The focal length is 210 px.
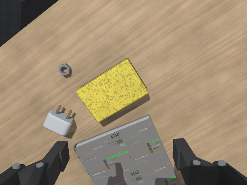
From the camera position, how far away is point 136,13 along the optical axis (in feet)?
0.995

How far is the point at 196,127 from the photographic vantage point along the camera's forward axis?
355 millimetres

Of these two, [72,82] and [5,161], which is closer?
[72,82]

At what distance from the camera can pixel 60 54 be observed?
324mm

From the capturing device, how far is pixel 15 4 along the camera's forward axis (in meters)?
1.171

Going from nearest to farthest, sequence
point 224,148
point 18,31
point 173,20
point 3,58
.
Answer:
point 173,20
point 3,58
point 224,148
point 18,31

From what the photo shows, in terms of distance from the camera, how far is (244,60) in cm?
32.0

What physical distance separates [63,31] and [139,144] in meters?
0.216

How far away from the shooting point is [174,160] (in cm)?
15.7

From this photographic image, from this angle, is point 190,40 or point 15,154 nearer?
point 190,40

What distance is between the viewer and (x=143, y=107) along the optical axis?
0.347 meters

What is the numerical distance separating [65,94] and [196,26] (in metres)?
0.230

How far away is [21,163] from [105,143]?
0.553ft

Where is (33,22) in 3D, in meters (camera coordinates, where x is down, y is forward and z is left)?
(-0.105, 0.311, 0.134)

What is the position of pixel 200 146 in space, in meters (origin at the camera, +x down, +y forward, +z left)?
(0.096, 0.366, -0.134)

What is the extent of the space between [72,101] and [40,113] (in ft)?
0.196

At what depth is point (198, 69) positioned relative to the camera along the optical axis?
0.326 m
